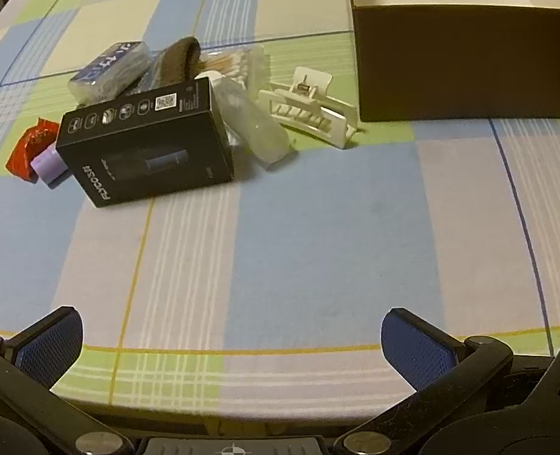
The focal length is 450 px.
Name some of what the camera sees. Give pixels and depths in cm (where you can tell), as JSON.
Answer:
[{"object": "blue clear case", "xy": [110, 71]}, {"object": "red snack packet", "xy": [29, 147], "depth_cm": 40.2}, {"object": "black FLYCO box", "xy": [148, 146], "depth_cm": 32.7}, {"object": "white hair clip", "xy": [307, 109], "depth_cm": 37.8}]

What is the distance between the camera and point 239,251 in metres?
0.338

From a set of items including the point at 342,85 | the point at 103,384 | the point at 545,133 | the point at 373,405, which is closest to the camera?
the point at 373,405

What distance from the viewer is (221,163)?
353 millimetres

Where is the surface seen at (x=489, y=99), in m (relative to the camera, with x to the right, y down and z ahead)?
(0.182, -0.105, 0.353)

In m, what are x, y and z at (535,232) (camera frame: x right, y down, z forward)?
(0.196, 0.006, 0.312)

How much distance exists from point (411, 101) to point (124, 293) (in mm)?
278

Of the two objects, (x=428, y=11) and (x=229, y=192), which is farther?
(x=229, y=192)

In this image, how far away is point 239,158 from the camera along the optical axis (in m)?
0.387

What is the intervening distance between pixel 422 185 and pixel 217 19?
1.100 feet

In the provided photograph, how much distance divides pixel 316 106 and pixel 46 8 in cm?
55.1

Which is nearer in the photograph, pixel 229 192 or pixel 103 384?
pixel 103 384

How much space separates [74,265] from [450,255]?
0.293 meters

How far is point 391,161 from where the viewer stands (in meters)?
0.363

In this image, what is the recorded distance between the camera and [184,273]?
1.098 ft

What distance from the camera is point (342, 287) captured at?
313 millimetres

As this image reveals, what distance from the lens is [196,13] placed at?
1.750 feet

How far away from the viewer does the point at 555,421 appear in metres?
0.059
